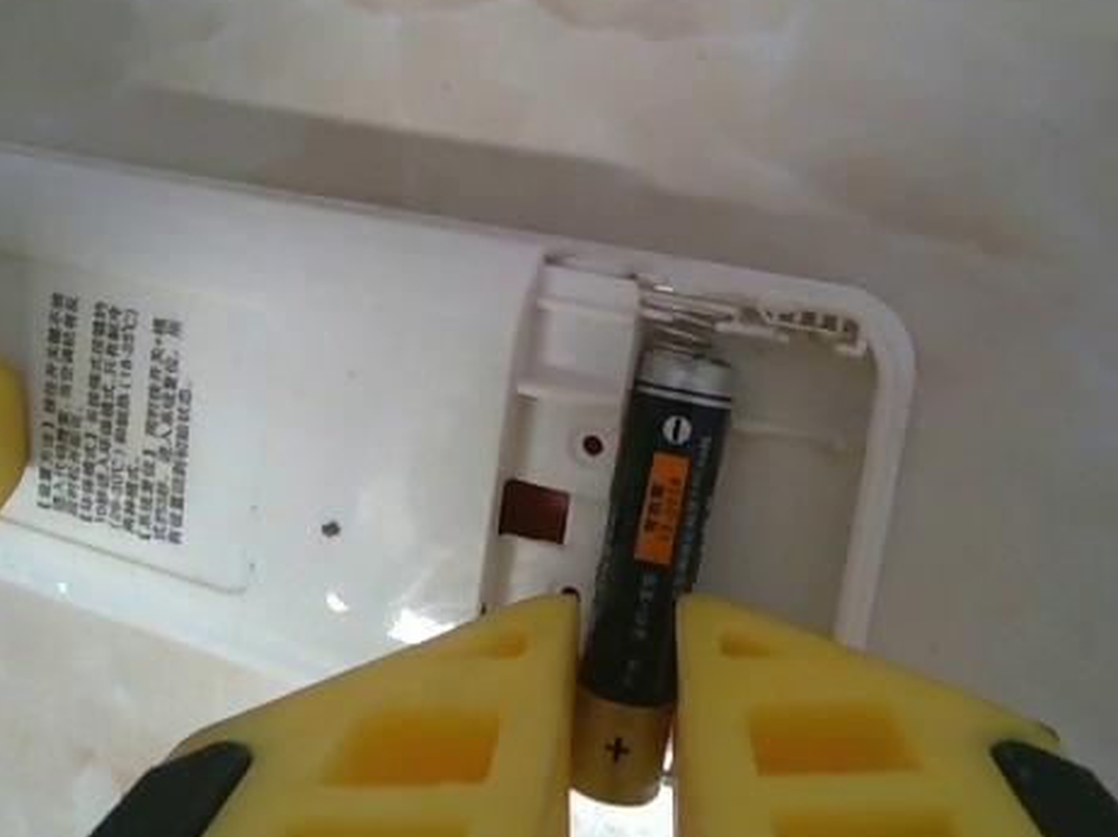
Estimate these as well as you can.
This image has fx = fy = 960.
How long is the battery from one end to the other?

around 1.8 inches

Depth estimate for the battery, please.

around 3.5 inches

